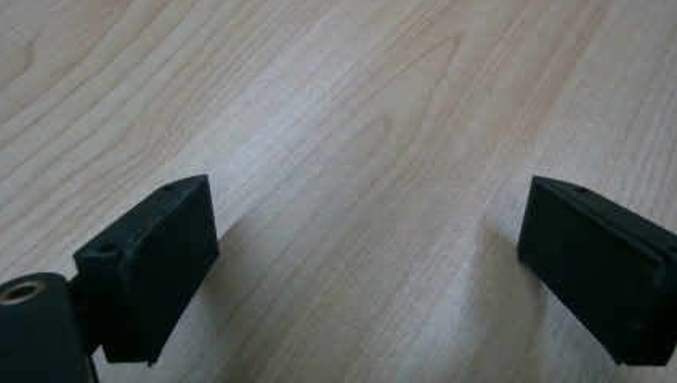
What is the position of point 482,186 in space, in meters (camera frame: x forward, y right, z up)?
(0.107, 0.044, 0.001)

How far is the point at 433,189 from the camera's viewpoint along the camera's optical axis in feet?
0.35

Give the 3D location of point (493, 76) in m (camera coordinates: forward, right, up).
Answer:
(0.125, 0.056, 0.042)

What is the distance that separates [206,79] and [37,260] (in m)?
0.08

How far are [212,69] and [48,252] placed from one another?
0.254 ft

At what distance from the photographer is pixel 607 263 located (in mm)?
67

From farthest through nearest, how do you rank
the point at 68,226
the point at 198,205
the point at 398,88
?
1. the point at 398,88
2. the point at 68,226
3. the point at 198,205

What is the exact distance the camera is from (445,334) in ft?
0.29

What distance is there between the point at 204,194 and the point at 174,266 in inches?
0.75

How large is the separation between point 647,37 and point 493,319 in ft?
0.42

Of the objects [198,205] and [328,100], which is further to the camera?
[328,100]

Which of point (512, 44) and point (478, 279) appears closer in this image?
point (478, 279)

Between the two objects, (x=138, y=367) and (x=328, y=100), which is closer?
(x=138, y=367)

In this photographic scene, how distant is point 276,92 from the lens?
122 millimetres

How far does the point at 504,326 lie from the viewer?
0.295 ft

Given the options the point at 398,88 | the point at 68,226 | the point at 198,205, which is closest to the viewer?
the point at 198,205

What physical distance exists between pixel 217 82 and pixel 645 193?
14.4 centimetres

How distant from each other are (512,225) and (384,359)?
2.09 inches

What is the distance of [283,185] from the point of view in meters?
0.11

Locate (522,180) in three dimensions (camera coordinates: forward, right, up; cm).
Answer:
(10.8, 5.7, 0.3)

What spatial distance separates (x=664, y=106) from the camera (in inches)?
4.71

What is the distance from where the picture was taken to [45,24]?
5.38 inches

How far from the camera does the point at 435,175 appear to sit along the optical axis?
0.11 meters
